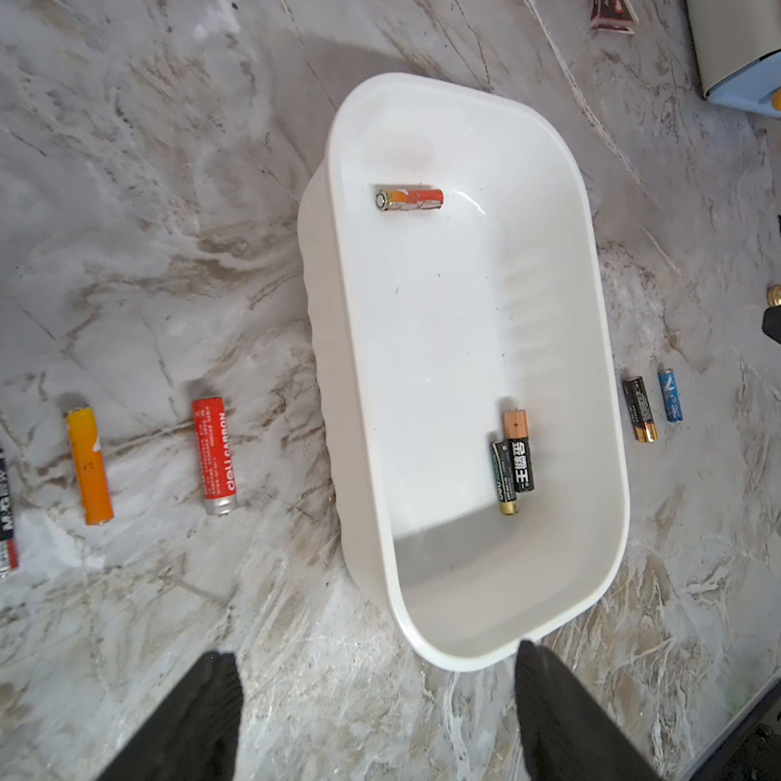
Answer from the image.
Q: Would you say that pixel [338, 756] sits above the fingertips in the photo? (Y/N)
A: N
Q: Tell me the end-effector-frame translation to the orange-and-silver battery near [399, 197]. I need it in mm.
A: 11 mm right; 58 mm up; 235 mm forward
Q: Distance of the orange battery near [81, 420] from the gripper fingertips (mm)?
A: 156 mm
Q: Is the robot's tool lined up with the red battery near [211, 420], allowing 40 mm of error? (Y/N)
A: N
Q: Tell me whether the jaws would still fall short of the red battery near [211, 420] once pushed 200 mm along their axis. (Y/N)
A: N
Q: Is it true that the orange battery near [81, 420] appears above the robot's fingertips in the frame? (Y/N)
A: Y
